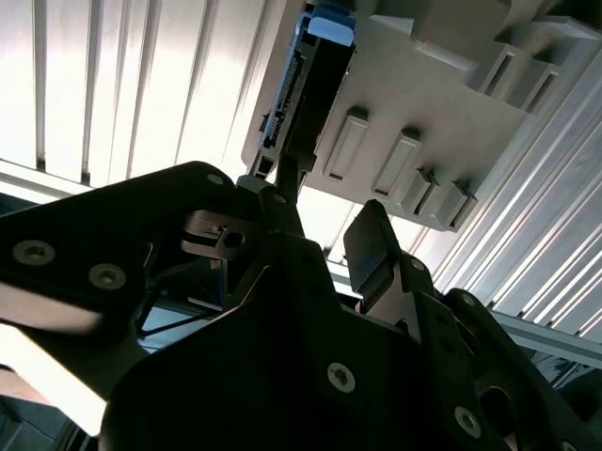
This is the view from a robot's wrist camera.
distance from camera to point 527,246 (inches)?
approximately 14.5 inches
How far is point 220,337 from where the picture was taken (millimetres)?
approximately 70 millimetres
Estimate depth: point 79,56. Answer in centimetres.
approximately 28.7 centimetres
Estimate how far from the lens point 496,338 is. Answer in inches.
approximately 4.2 inches
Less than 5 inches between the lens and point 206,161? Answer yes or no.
no
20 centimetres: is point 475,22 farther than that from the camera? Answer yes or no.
no
